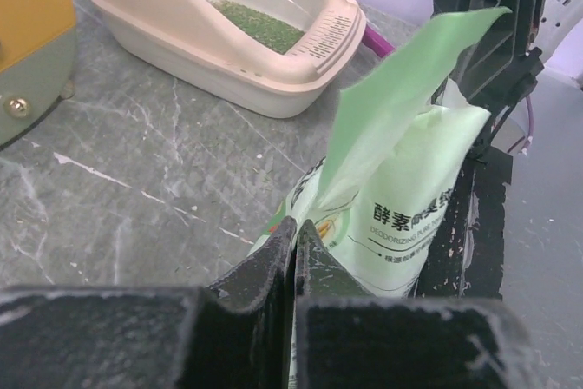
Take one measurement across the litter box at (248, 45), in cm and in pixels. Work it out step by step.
True size ≈ 33.5 cm
Edge pixels: (121, 45), (357, 45)
Apparent size = 357 − 121 = 236 px
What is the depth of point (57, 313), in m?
0.033
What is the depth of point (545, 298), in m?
0.462
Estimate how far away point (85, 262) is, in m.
0.370
